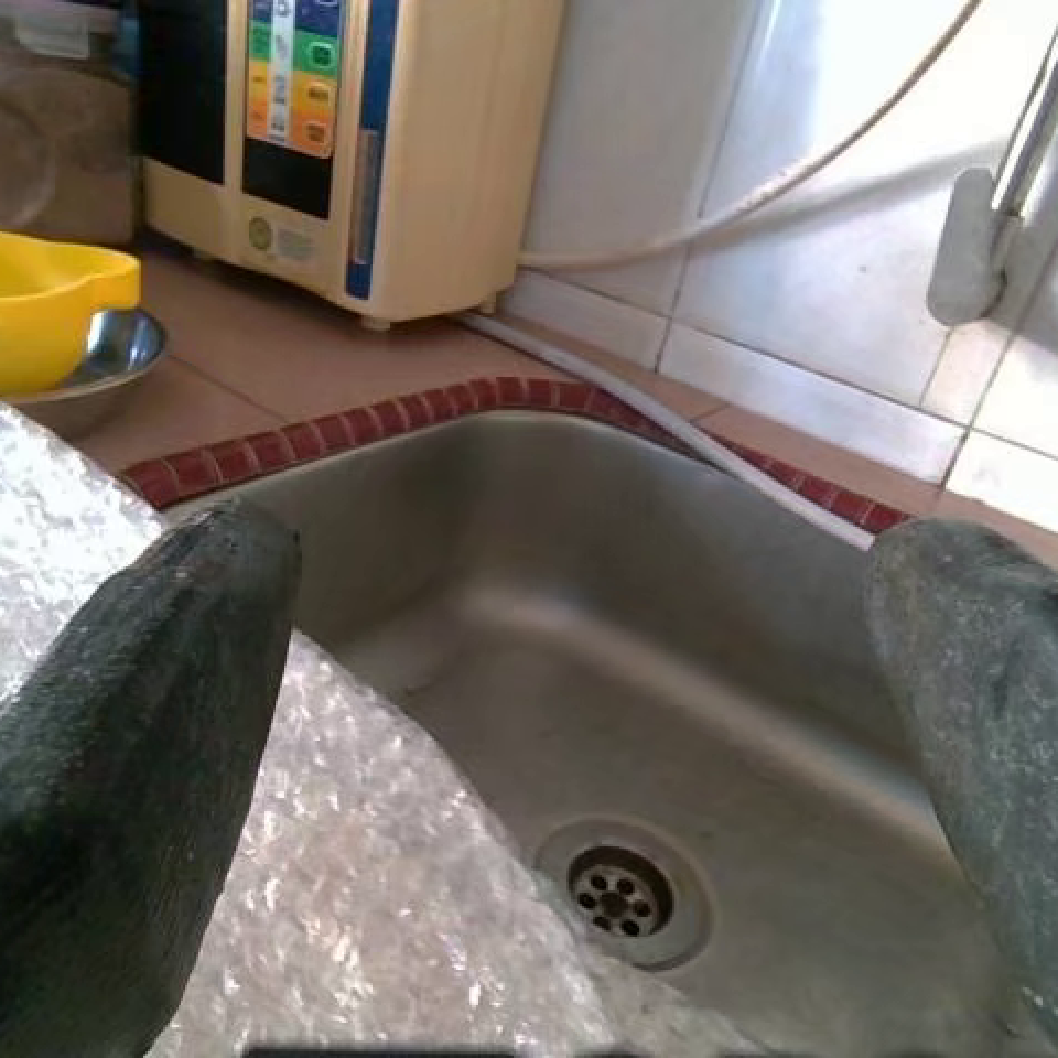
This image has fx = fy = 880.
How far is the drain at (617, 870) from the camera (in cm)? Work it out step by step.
Physical size: about 8.1 cm
Edge pixels: (574, 824), (694, 953)
Size in pixels = sqrt((694 - 574)^2 + (953 - 824)^2) = 176 px
Distance = focal length * physical size / size in pixels = 880 * 8.1 / 176 = 40.5 cm
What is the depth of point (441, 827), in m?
0.165
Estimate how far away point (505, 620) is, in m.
0.540
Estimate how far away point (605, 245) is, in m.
0.576
